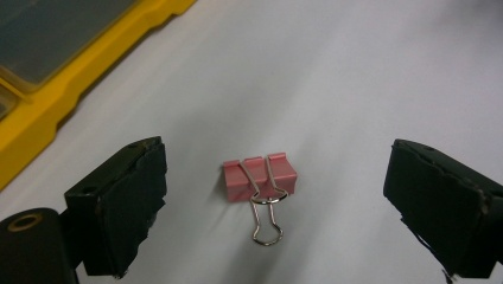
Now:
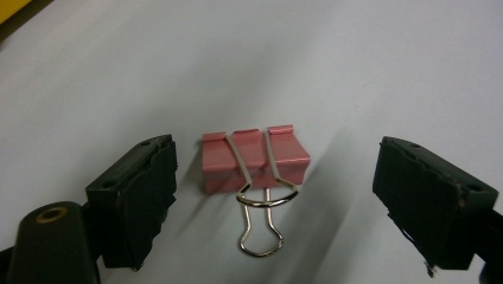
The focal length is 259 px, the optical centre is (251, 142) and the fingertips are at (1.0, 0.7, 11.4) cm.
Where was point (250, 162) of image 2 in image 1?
[257, 179]
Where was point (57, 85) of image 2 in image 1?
[119, 132]
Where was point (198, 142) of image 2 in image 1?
[220, 167]
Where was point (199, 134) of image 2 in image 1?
[221, 162]
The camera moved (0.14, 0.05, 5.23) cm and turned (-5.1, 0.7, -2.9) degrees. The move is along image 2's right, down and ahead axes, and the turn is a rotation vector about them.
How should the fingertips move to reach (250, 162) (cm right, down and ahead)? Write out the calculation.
In image 1: (257, 179)
Lens distortion: small
Without the rotation = (257, 179) rotated by (5.1, -0.7, 2.9) degrees = (253, 156)
Shift in y = 156 - 162 = -6 px, too small to triangulate
Depth: about 9.7 cm
Right of the camera = (x - centre x) * depth / focal length = (250 - 251) * 9.7 / 259 = 0.0 cm
Down from the camera = (y - centre y) * depth / focal length = (162 - 142) * 9.7 / 259 = 0.7 cm
From the fingertips = (right, down, depth) - fingertips = (0.0, 0.7, 9.7) - (1.0, 0.7, 11.4) = (-1.0, 0.0, -1.7) cm
Between the fingers? yes
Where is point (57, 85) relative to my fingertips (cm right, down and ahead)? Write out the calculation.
In image 1: (119, 132)
Lens distortion: small
Without the rotation = (119, 132) rotated by (5.1, -0.7, 2.9) degrees = (115, 102)
Shift in x = 115 - 57 = 58 px
Pixels from centre = 115 - 251 = -136 px
Depth = (focal length * move right - pixels from centre * move ahead) / shift = (259 * 0.14 - (-136) * 5.23) / 58 = (36.26 - (-711.28)) / 58 = 747.54 / 58 = 12.9 cm
Right of the camera: about -9.8 cm
Down from the camera: about -2.9 cm
From the fingertips = (right, down, depth) - fingertips = (-9.8, -2.9, 12.9) - (1.0, 0.7, 11.4) = (-10.8, -3.6, 1.5) cm
Between the fingers? no
